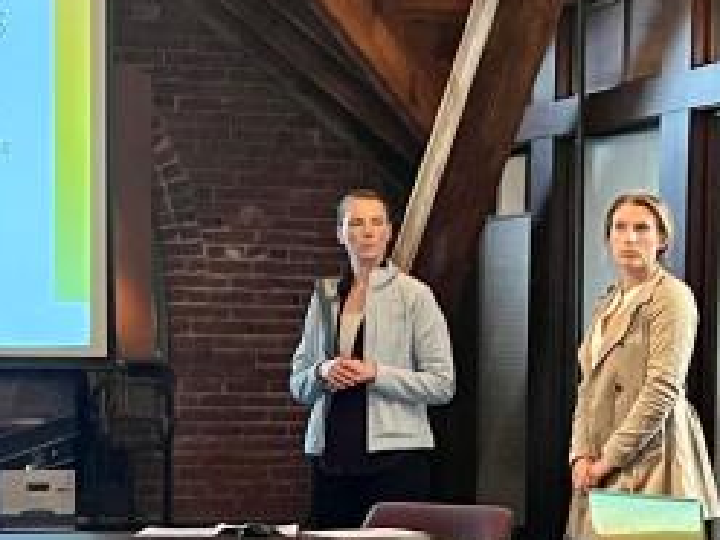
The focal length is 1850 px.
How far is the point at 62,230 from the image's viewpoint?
20.6ft

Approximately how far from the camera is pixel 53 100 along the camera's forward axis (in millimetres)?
6280

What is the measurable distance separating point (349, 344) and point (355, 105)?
7.24ft

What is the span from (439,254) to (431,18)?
1061 mm

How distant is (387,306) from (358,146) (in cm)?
228

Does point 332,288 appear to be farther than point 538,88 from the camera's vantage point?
No

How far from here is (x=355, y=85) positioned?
7.36 m

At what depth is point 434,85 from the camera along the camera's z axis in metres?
7.29

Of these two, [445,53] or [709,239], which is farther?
[445,53]

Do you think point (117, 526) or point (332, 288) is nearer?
point (332, 288)

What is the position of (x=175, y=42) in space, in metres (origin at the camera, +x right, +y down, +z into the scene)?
(-0.72, -0.89, 7.24)

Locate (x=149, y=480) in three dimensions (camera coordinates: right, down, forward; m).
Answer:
(-0.81, 0.81, 7.09)

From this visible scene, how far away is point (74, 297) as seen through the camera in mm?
6315

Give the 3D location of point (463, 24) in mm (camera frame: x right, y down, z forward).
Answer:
(397, -950, 7242)

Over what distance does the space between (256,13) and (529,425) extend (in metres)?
1.94

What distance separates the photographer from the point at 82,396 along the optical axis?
6.87 metres

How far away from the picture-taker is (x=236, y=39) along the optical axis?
7.32 meters

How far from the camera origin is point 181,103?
7.22 metres

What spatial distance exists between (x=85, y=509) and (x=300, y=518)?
1.00 meters

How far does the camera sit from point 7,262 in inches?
245

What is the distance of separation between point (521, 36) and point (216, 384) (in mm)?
2000
